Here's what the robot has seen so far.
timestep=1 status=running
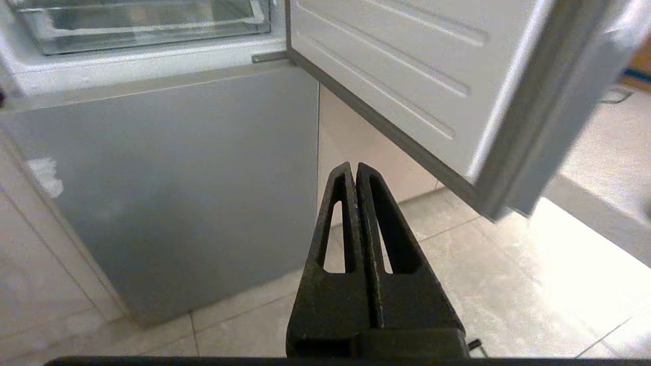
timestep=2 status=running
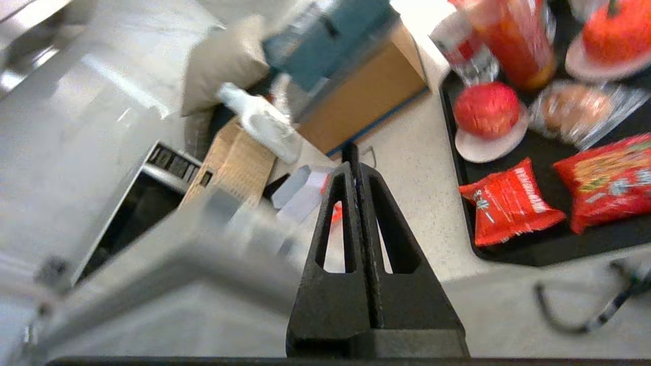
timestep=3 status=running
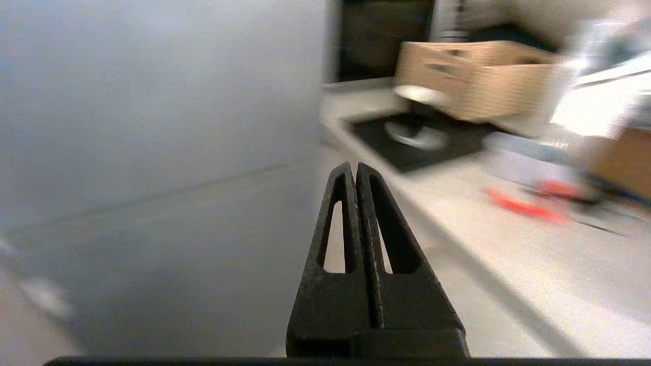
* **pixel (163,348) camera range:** 0.87 m
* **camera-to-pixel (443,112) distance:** 0.88 m
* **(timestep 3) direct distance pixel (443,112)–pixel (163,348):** 0.98 m
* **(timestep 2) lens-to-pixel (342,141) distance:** 0.70 m
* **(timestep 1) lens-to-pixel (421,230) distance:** 1.43 m
